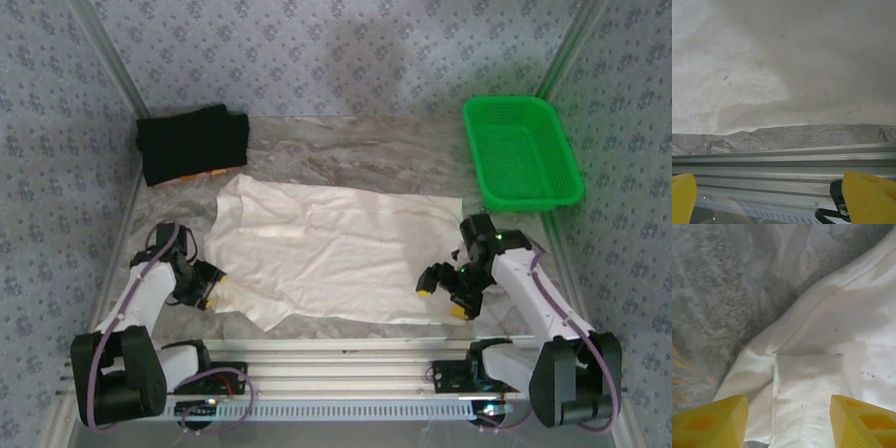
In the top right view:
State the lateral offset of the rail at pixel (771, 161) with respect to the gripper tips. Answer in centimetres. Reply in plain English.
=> That's 0.4 cm right.
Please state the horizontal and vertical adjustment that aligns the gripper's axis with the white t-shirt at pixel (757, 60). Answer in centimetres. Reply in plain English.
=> 0.8 cm left and 4.8 cm up.
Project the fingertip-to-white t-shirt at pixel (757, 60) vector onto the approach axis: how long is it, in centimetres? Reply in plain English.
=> About 7.2 cm along the axis.
